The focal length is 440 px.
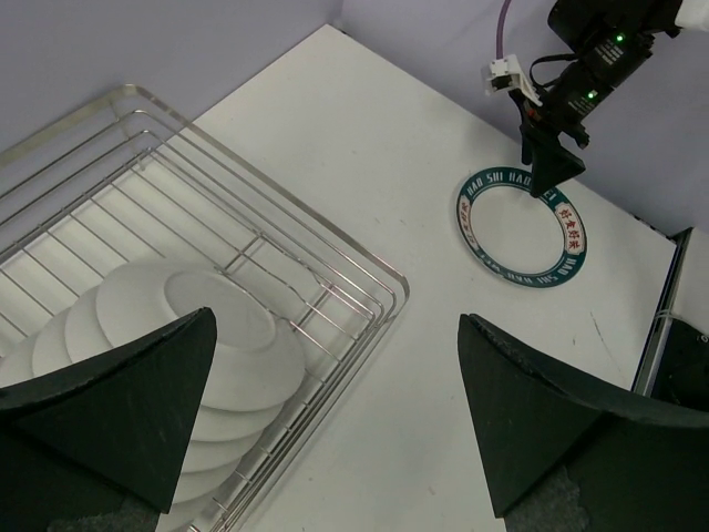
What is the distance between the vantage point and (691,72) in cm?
55.6

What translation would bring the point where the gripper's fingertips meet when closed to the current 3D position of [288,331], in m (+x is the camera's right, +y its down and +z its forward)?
(-0.061, 0.048, 0.302)

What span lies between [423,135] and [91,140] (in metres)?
0.459

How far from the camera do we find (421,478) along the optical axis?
464 millimetres

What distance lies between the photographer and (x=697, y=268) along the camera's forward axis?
2.157ft

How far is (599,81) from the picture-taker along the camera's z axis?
0.490m

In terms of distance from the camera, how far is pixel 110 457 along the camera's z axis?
0.285 feet

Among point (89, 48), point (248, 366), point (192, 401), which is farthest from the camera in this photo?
point (89, 48)

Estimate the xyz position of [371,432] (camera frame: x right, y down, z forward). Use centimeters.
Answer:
(2.1, 18.0, 47.5)

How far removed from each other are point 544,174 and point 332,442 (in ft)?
1.392

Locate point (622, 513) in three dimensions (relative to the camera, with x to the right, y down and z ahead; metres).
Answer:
(0.039, 0.036, 0.063)

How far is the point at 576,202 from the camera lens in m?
0.683

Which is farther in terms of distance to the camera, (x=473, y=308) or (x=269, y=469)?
(x=473, y=308)

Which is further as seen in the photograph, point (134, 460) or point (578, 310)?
point (578, 310)

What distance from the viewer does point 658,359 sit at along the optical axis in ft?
1.864

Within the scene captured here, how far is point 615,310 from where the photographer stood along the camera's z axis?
1.982 feet

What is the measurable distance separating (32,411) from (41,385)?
0.019m

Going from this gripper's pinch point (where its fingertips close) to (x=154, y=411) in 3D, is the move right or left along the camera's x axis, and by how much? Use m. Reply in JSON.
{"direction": "left", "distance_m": 0.043}

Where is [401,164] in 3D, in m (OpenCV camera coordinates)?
(0.073, -0.156, 0.650)

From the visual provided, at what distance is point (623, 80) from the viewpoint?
0.488 m

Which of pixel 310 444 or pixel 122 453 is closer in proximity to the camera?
pixel 122 453

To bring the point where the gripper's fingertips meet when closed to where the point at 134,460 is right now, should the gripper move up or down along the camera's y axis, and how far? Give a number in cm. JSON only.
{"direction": "down", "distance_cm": 2.5}

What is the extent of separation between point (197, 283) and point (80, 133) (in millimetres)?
230

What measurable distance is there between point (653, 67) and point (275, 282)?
0.574 m

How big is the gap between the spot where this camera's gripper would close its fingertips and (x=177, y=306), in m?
0.254

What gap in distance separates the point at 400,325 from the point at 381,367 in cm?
5.9

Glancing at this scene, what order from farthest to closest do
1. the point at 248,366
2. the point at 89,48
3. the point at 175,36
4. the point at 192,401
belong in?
1. the point at 175,36
2. the point at 89,48
3. the point at 248,366
4. the point at 192,401
